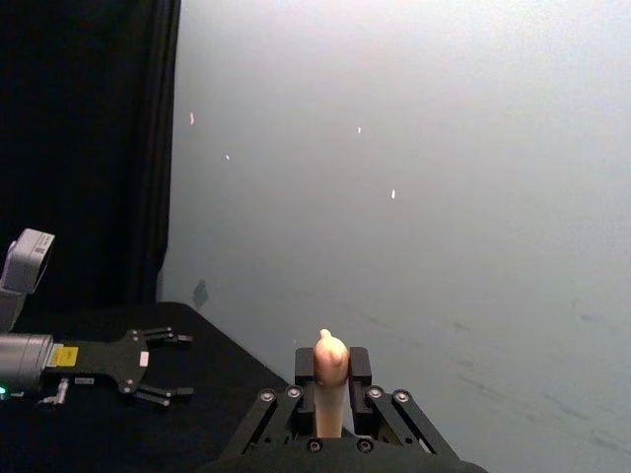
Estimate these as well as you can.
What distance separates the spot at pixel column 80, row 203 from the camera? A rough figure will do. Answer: about 95 cm
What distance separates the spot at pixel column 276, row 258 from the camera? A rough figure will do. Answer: about 72 cm
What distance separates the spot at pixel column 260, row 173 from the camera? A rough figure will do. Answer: about 75 cm
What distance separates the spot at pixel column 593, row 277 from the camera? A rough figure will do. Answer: about 37 cm
